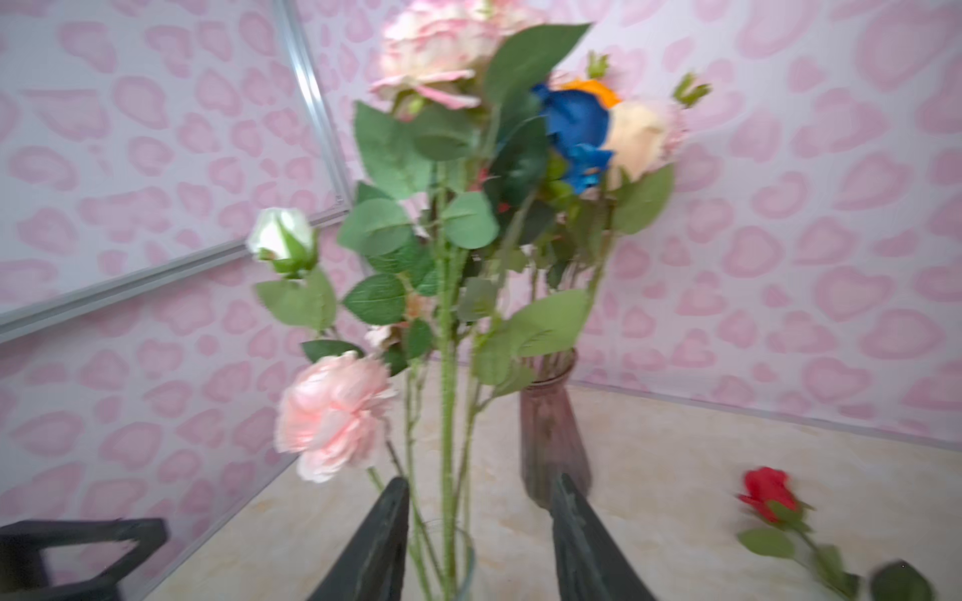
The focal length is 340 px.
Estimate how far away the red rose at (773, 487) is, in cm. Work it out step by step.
True span ≈ 5.5 cm
Edge pixels: (756, 510), (785, 472)
Span in pixels = √((785 - 756)² + (510 - 472)²) = 48 px
Distance from the camera = focal length × true span / span in pixels = 340 × 5.5 / 48 = 39.0 cm
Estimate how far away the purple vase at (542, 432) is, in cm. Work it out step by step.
True span ≈ 7.4 cm
Edge pixels: (521, 435), (577, 429)
Span in pixels = √((577 - 521)² + (435 - 429)²) = 56 px
Distance from the camera = focal length × true span / span in pixels = 340 × 7.4 / 56 = 44.9 cm
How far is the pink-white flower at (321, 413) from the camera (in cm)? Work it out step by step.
True span ≈ 6.5 cm
Edge pixels: (281, 405), (386, 428)
Span in pixels = √((386 - 281)² + (428 - 405)²) = 107 px
Distance from the camera = focal length × true span / span in pixels = 340 × 6.5 / 107 = 20.7 cm
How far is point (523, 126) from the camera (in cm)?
17.7
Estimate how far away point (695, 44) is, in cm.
42.9
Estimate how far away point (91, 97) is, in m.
0.492
